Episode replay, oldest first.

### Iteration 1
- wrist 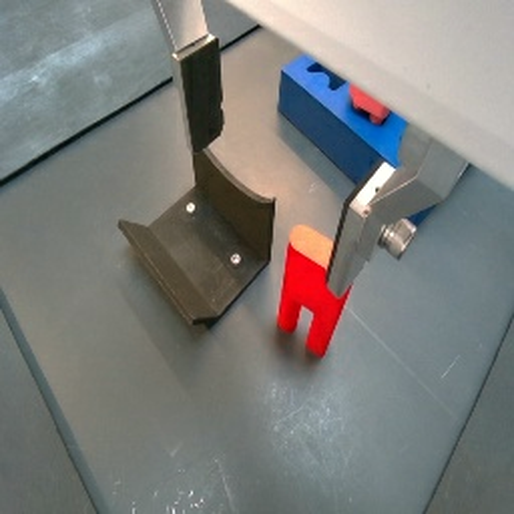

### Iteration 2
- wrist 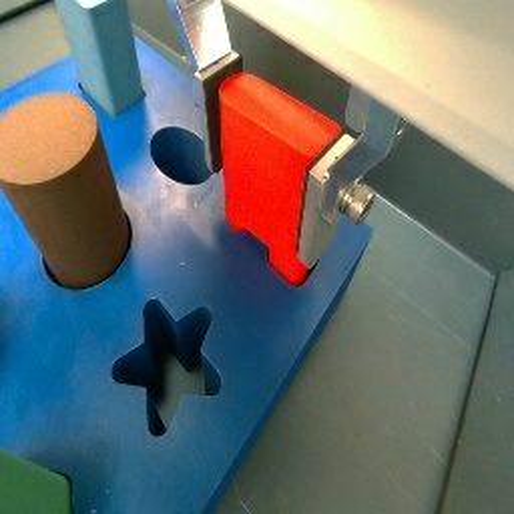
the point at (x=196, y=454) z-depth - 4.6 in
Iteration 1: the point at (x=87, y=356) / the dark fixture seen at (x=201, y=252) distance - 5.3 in
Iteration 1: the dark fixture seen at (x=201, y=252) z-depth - 13.4 in
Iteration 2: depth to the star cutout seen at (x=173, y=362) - 7.1 in
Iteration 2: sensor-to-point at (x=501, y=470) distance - 6.0 in
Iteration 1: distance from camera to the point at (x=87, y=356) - 11.6 in
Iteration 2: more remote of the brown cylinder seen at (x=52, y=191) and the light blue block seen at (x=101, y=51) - The light blue block
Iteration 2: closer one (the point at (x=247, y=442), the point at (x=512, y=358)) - The point at (x=247, y=442)
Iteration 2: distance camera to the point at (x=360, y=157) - 4.0 in
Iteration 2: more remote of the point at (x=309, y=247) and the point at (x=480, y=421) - The point at (x=480, y=421)
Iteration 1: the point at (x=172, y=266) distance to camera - 12.5 in
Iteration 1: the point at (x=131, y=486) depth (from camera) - 9.8 in
